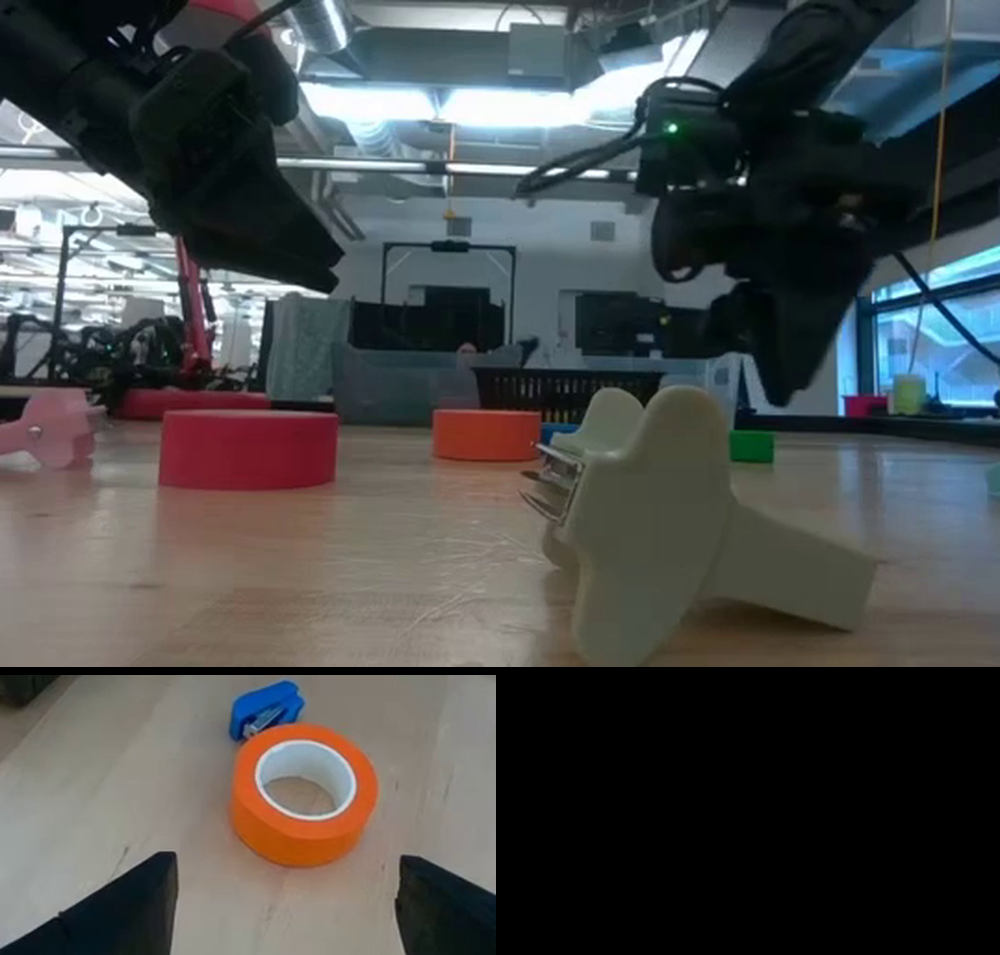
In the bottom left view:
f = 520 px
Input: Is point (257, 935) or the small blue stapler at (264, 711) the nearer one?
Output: point (257, 935)
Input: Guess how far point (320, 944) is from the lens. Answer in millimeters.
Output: 211 mm
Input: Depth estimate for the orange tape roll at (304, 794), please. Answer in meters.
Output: 0.247 m
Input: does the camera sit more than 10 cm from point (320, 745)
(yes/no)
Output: yes
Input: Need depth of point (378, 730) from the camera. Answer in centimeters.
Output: 27.9 cm
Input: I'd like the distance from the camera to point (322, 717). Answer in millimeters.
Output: 279 mm
